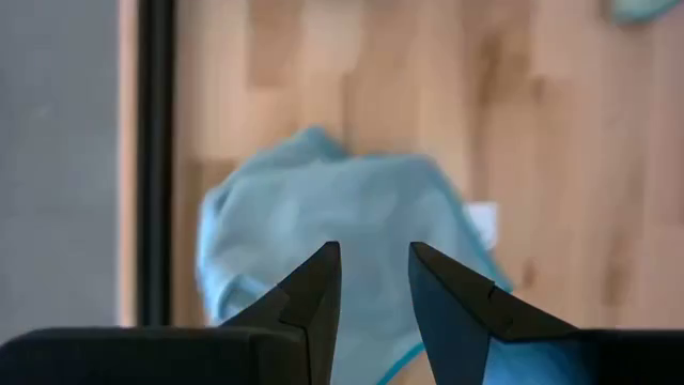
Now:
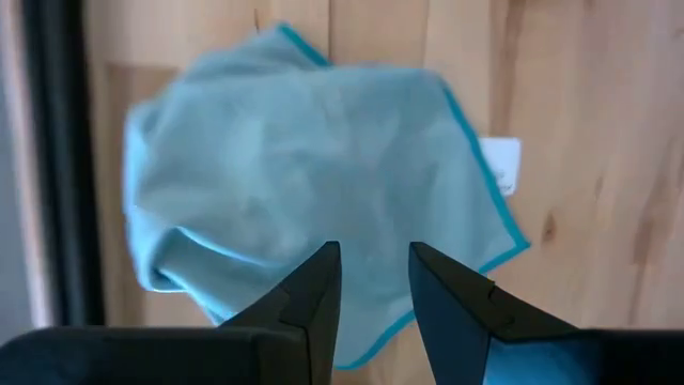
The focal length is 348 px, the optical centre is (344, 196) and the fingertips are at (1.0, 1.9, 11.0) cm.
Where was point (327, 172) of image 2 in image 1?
[346, 236]
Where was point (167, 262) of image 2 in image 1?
[230, 303]
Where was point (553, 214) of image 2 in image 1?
[531, 263]
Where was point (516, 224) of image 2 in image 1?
[499, 270]
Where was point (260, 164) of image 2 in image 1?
[296, 231]
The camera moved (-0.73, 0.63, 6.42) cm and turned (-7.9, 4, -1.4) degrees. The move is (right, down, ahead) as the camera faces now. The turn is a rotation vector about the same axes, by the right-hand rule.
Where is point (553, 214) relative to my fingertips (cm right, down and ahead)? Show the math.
Match in image 1: (531, 263)
Lens distortion: small
Corrected for the turn = (531, 263) rotated by (7.9, -4, 1.4) degrees = (497, 217)
Shift in x = 497 - 553 = -56 px
Pixels from centre = 497 - 344 = 153 px
Depth = (focal length × move right - pixels from centre × move ahead) / shift = (348 × (-0.73) - 153 × 6.42) / (-56) = (-254.04 - 982.26) / (-56) = -1236.3 / (-56) = 22.1 cm
Right of the camera = (x - centre x) × depth / focal length = (553 - 344) × 22.1 / 348 = 13.3 cm
Down from the camera = (y - centre y) × depth / focal length = (214 - 196) × 22.1 / 348 = 1.1 cm
Offset = (right, down, depth) - fingertips = (13.3, 1.1, 22.1) - (1.0, 1.9, 11.0) = (12.3, -0.8, 11.1) cm
Between the fingers? no
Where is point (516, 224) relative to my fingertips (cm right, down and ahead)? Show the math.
Match in image 1: (499, 270)
Lens distortion: small
Corrected for the turn = (499, 270) rotated by (7.9, -4, 1.4) degrees = (467, 223)
Shift in x = 467 - 516 = -49 px
Pixels from centre = 467 - 344 = 123 px
Depth = (focal length × move right - pixels from centre × move ahead) / shift = (348 × (-0.73) - 123 × 6.42) / (-49) = (-254.04 - 789.66) / (-49) = -1043.7 / (-49) = 21.3 cm
Right of the camera = (x - centre x) × depth / focal length = (516 - 344) × 21.3 / 348 = 10.5 cm
Down from the camera = (y - centre y) × depth / focal length = (224 - 196) × 21.3 / 348 = 1.7 cm
Offset = (right, down, depth) - fingertips = (10.5, 1.7, 21.3) - (1.0, 1.9, 11.0) = (9.5, -0.2, 10.3) cm
Between the fingers? no
